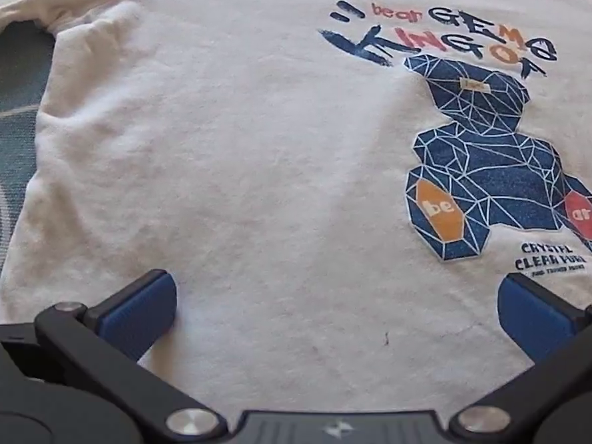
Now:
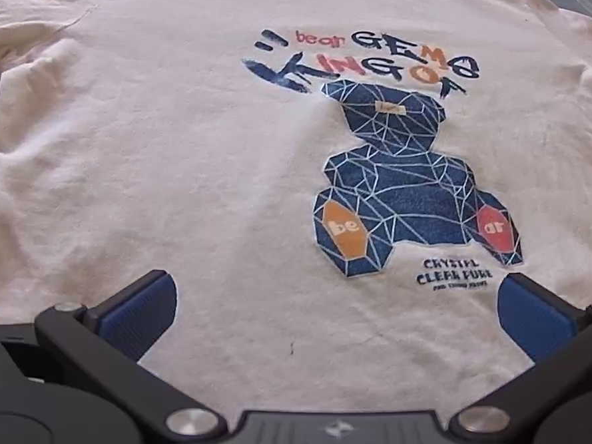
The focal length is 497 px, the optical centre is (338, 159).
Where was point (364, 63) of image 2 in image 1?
[444, 39]
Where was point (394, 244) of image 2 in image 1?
[490, 227]
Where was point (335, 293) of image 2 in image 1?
[431, 279]
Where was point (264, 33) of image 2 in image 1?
[339, 4]
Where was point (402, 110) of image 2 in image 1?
[487, 88]
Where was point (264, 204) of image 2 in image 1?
[351, 181]
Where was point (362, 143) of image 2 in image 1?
[449, 120]
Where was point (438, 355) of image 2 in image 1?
hidden
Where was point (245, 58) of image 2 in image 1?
[321, 29]
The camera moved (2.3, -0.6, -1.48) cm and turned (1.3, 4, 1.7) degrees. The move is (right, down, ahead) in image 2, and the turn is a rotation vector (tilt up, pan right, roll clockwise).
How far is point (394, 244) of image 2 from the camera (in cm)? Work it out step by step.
Same point in image 1: (490, 227)
Lens distortion: too large to triangulate
Depth ≈ 20.2 cm
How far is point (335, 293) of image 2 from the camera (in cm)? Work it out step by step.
Same point in image 1: (431, 279)
Lens distortion: small
Corrected for the turn = (431, 279) rotated by (-1.3, -4, -1.7) degrees = (400, 287)
Shift in x = 400 - 335 = 65 px
Pixels from centre = 400 - 338 = 62 px
Depth = (focal length * move right - pixels from centre * move ahead) / shift = (497 * 2.3 - 62 * (-1.48)) / 65 = (1143.1 - (-91.76)) / 65 = 1234.86 / 65 = 19.0 cm
